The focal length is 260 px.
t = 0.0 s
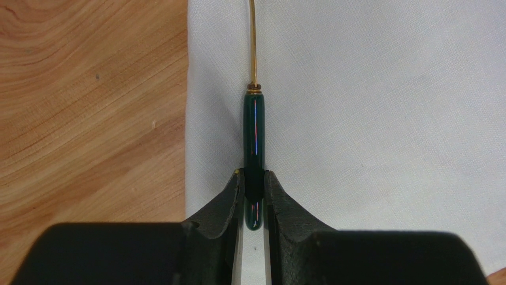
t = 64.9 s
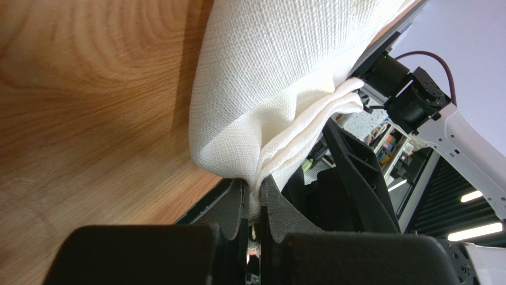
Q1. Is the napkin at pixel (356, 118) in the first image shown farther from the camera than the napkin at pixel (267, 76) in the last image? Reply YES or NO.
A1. YES

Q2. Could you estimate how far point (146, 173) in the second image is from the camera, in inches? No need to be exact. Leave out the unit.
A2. 4

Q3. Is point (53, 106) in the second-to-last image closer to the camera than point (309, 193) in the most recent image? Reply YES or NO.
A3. YES

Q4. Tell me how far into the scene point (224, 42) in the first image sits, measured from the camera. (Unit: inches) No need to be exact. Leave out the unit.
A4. 5

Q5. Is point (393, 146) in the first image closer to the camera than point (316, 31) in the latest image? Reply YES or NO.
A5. NO

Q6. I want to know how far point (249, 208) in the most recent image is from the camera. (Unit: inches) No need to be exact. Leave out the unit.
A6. 4

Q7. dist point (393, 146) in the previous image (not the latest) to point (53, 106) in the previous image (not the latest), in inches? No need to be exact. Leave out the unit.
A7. 8

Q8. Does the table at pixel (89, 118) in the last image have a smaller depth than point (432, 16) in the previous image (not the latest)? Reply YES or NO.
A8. YES

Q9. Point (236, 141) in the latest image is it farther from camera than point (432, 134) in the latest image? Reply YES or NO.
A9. NO

